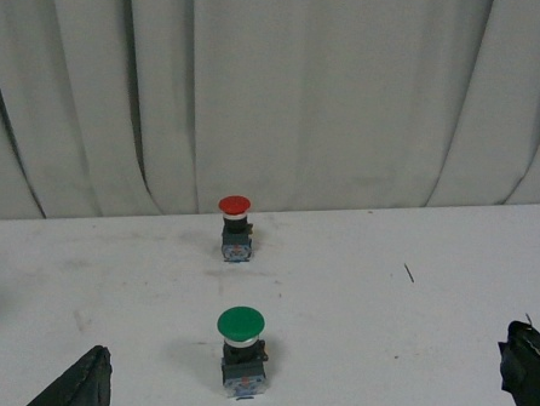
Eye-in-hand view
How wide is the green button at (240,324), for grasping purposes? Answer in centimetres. 3.8 centimetres
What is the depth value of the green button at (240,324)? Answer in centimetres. 39.3 centimetres
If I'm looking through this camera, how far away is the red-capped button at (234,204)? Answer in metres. 0.584 metres
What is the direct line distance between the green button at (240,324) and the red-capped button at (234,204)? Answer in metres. 0.221 metres
